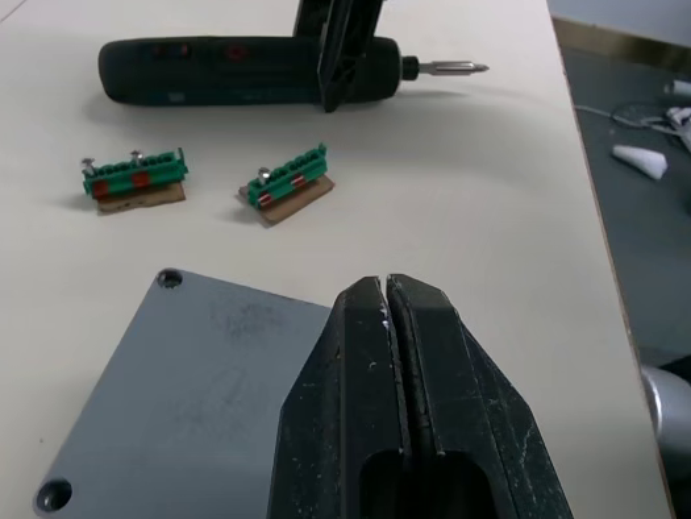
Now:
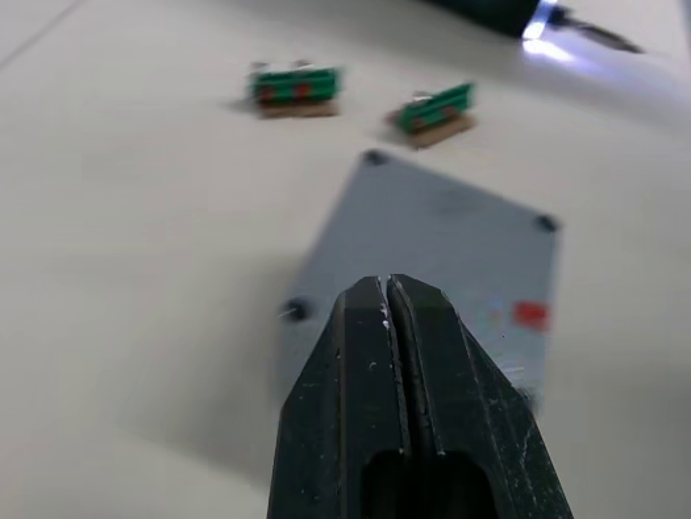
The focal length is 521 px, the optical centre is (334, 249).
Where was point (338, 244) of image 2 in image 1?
[113, 395]
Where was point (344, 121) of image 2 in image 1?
[190, 205]
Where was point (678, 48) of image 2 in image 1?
[547, 71]
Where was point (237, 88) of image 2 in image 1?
[75, 183]
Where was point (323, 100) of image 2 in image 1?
[167, 185]
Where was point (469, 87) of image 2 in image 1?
[321, 151]
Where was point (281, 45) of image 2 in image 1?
[125, 127]
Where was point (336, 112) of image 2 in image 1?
[182, 196]
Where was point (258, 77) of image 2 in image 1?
[90, 173]
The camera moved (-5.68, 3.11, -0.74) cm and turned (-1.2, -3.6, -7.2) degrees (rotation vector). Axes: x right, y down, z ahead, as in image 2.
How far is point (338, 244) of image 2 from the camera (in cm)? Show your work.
In image 1: (113, 395)
Lens distortion: small
Corrected for the turn = (113, 395) rotated by (1.2, 3.6, 7.2) degrees = (136, 354)
Disparity in x = 136 − 338 = -202 px
Pixels from centre = 136 − 334 = -198 px
Depth = (focal length × move right − pixels from centre × move ahead) ÷ disparity = (521 × (-5.68) − (-198) × (-0.74)) ÷ (-202) = (-2959.28 − 146.52) ÷ (-202) = -3105.8 ÷ (-202) = 15.4 cm
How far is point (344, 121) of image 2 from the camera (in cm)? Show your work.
In image 1: (190, 205)
Lens distortion: small
Corrected for the turn = (190, 205) rotated by (1.2, 3.6, 7.2) degrees = (232, 179)
Disparity in x = 232 − 344 = -112 px
Pixels from centre = 232 − 334 = -102 px
Depth = (focal length × move right − pixels from centre × move ahead) ÷ disparity = (521 × (-5.68) − (-102) × (-0.74)) ÷ (-112) = (-2959.28 − 75.48) ÷ (-112) = -3034.76 ÷ (-112) = 27.1 cm
